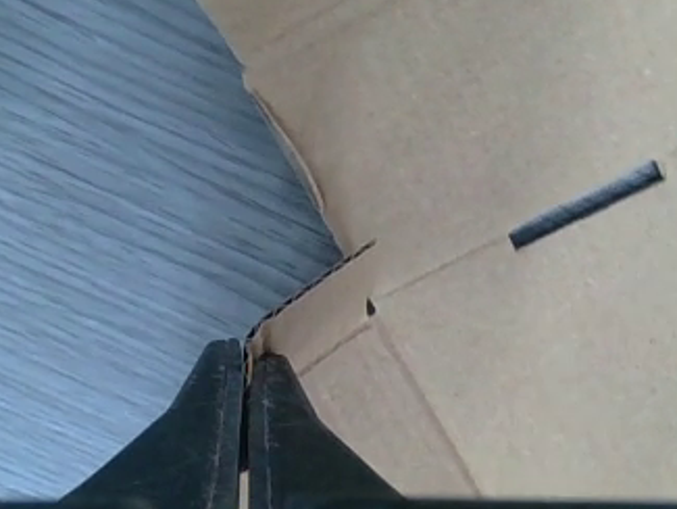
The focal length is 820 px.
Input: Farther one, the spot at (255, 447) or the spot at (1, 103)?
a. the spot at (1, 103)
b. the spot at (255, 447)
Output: a
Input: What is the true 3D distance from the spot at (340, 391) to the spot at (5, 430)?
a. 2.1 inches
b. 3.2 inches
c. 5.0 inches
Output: b
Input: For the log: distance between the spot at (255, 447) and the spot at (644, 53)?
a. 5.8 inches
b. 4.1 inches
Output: b
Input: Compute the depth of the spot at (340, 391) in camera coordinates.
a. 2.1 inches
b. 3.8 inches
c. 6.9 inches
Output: c
